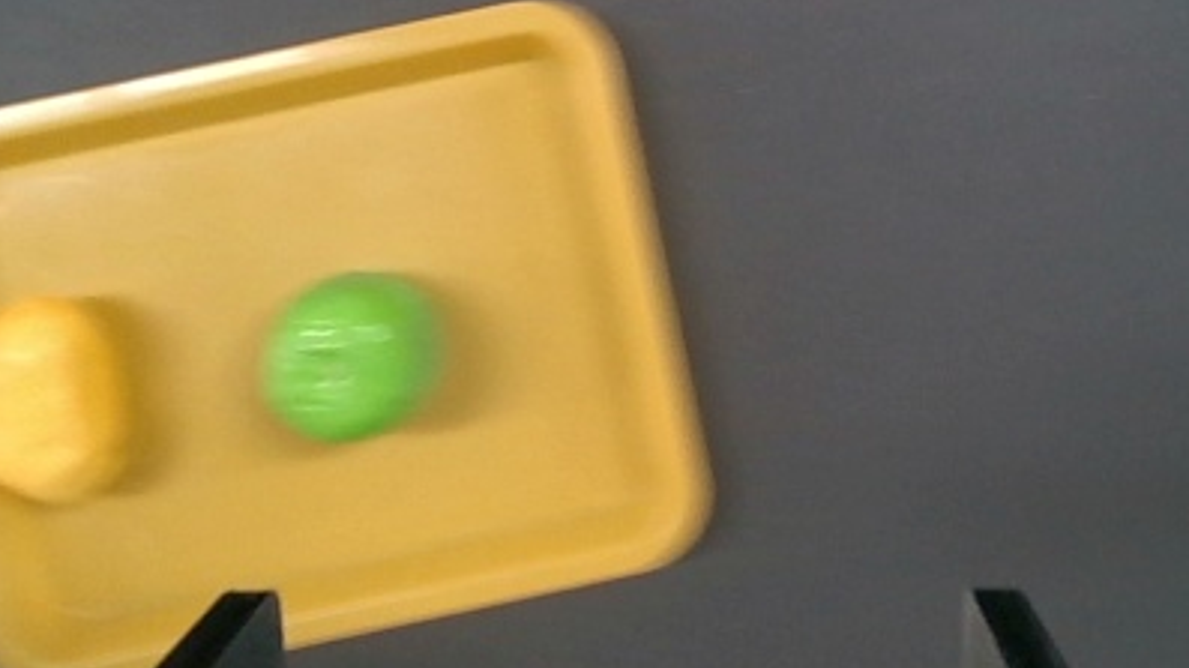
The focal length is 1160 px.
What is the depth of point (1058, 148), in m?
0.555
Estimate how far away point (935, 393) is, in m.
0.558
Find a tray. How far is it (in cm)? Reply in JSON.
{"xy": [522, 190], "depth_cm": 53.7}
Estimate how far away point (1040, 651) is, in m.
0.129
